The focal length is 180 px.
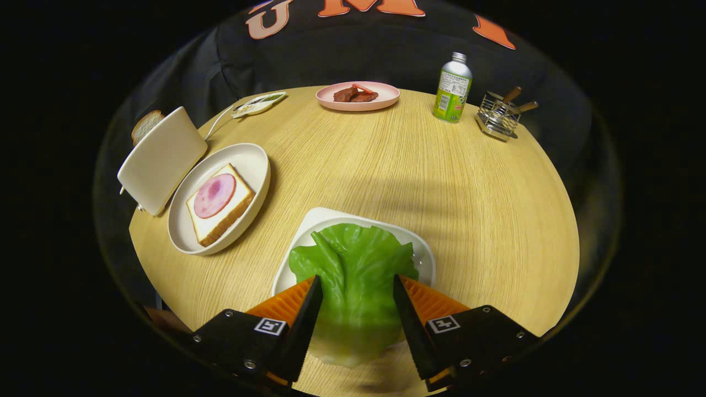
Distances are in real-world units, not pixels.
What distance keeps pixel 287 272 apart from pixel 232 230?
0.078 meters

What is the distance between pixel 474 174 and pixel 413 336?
0.814 ft

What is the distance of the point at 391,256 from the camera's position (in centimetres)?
14.5

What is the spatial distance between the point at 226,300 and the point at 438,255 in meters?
0.244

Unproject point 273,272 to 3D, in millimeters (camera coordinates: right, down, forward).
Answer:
(-88, 79, 161)

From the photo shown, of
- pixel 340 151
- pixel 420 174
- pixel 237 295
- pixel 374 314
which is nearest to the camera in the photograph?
pixel 374 314

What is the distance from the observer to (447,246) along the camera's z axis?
0.169 m

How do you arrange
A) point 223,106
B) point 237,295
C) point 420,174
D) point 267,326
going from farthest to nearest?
point 223,106
point 420,174
point 237,295
point 267,326

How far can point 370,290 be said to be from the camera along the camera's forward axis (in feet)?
0.420

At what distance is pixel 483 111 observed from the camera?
0.261m

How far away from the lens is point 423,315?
0.079 m

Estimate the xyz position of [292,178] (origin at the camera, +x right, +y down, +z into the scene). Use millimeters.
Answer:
(-89, -41, 231)

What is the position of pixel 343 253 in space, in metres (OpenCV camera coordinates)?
(-0.013, 0.047, 0.149)

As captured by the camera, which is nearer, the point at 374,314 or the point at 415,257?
the point at 374,314

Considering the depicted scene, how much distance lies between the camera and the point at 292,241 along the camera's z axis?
0.576 feet

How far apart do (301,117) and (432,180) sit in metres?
0.315

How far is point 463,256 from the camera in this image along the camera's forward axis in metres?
0.162

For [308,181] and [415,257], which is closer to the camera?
[415,257]

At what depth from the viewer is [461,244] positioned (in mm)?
169

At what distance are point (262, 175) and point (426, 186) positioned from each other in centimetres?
21.7

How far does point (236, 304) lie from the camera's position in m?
0.136

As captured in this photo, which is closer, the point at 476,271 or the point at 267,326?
the point at 267,326

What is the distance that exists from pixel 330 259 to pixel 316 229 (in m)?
0.048
